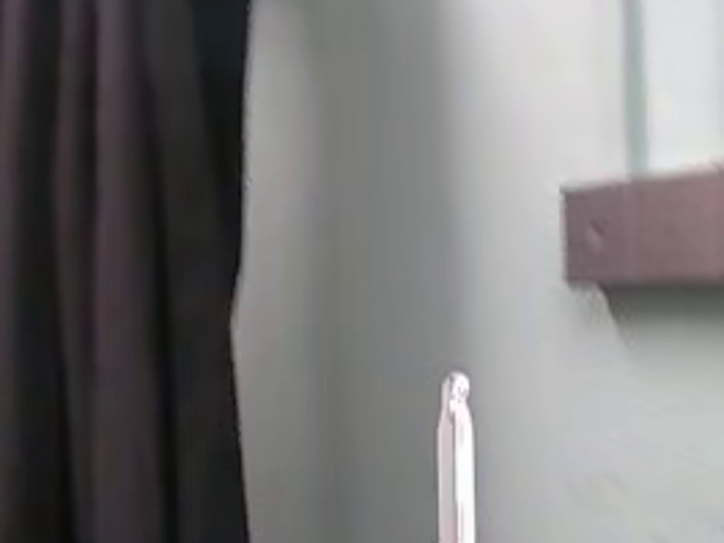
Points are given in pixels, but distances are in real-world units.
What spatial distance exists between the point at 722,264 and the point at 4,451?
77.9 centimetres

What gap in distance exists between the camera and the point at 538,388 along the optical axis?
1.035 m

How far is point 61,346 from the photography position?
120.8cm

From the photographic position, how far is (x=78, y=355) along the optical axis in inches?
44.95

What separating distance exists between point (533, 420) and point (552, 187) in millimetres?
225

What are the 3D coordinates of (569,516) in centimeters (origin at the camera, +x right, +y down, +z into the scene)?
(19.4, 23.1, 99.6)

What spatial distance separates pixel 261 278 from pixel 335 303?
0.216 m

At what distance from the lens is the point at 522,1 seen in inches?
41.36

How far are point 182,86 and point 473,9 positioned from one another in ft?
1.000

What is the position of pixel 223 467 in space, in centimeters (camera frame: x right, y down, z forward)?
(-13.8, 19.7, 107.3)

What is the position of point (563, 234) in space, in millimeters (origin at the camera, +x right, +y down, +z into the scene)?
(177, -32, 950)

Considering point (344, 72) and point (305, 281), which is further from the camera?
point (305, 281)

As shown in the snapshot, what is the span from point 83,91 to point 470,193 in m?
0.414

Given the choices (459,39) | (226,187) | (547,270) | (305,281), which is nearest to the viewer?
(547,270)

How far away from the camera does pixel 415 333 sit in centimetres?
121.8

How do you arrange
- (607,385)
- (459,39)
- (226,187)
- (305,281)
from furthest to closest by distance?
(305,281) → (226,187) → (459,39) → (607,385)

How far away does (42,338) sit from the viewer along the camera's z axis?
120.0cm

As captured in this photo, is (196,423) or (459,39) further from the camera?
(459,39)

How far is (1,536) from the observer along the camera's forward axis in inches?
45.56

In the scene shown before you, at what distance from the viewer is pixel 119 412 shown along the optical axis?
105.0cm

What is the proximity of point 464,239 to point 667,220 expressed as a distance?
324mm

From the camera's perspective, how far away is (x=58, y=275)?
1.171m
